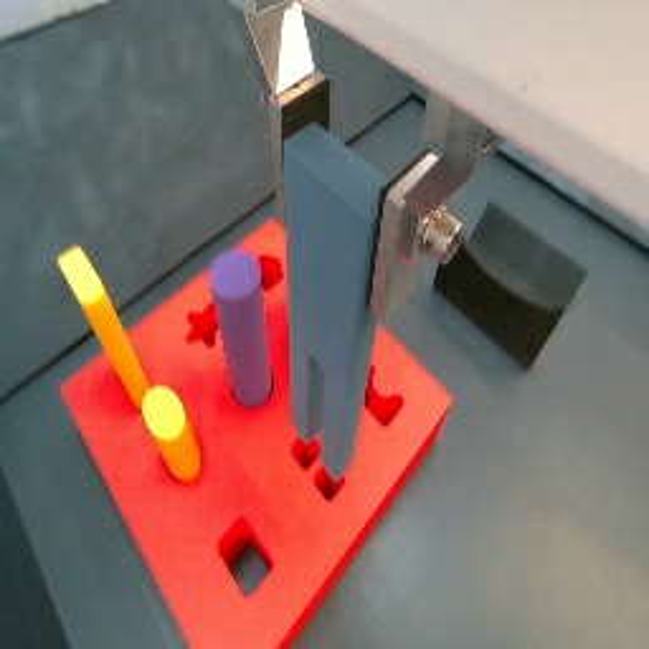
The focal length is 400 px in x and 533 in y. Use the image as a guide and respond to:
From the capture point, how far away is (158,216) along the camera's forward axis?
17.12 inches

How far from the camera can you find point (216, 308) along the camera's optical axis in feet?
0.829

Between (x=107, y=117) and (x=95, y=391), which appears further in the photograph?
(x=107, y=117)

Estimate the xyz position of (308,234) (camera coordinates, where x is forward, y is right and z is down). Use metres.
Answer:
(0.144, -0.003, -0.025)

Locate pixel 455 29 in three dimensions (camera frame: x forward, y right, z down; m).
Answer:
(0.066, 0.023, -0.038)

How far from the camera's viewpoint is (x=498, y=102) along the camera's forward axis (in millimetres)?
65

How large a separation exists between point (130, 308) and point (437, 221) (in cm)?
39.4

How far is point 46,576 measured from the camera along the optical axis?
0.996ft

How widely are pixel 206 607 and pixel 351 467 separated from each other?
120 millimetres

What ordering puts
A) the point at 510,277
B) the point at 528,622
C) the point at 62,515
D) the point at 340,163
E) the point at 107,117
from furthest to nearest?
the point at 510,277 > the point at 107,117 > the point at 62,515 > the point at 528,622 > the point at 340,163

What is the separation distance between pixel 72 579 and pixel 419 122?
596 millimetres

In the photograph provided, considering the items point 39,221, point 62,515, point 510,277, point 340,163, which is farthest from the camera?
point 510,277

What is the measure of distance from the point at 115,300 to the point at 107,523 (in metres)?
0.174

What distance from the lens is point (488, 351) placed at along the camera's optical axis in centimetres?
41.1

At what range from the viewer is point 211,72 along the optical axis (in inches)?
18.12

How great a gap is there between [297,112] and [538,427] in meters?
0.344

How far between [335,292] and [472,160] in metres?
0.062

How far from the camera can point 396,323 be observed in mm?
425

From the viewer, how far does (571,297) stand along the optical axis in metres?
0.422

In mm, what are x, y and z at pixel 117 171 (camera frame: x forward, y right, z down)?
(412, -208, -123)

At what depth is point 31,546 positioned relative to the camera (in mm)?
312

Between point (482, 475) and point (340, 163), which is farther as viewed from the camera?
point (482, 475)
